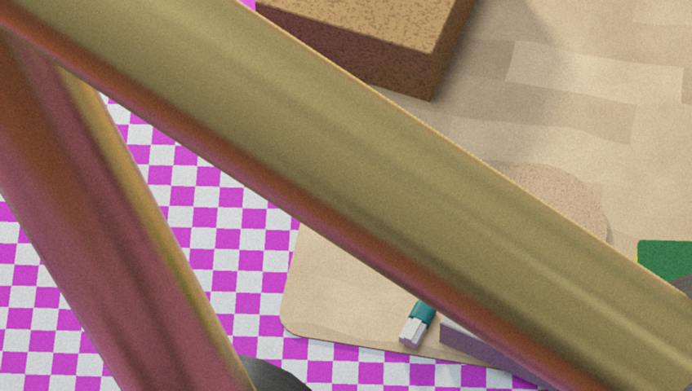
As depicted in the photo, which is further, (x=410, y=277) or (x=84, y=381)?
(x=84, y=381)

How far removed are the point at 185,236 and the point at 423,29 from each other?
19.8cm

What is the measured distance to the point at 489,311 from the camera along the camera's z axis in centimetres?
92.2

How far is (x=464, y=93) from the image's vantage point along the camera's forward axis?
155.3cm

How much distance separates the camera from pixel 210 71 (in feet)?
2.958

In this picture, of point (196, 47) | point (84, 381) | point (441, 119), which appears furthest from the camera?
point (441, 119)

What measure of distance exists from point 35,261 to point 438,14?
11.66 inches

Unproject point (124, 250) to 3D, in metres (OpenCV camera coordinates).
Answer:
(-0.099, 0.025, 1.078)

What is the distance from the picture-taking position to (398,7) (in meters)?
1.525

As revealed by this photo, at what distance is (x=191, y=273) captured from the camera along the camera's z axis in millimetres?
1143

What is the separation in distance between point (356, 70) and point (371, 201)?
2.116ft

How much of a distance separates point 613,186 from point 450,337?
157mm

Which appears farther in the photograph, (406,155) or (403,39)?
(403,39)

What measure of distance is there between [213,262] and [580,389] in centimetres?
58.2

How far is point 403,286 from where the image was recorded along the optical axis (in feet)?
3.069

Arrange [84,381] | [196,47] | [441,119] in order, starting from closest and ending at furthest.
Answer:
[196,47], [84,381], [441,119]

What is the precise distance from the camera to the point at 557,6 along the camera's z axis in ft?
5.218

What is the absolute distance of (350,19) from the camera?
152.1cm

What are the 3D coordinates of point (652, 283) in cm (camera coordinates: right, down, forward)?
(11.9, 3.4, 93.5)

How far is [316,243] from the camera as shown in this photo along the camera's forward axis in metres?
1.492

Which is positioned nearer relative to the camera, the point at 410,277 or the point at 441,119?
the point at 410,277

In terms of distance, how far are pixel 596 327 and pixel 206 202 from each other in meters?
0.622

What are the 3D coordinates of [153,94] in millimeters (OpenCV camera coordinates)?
(-73, -38, 907)
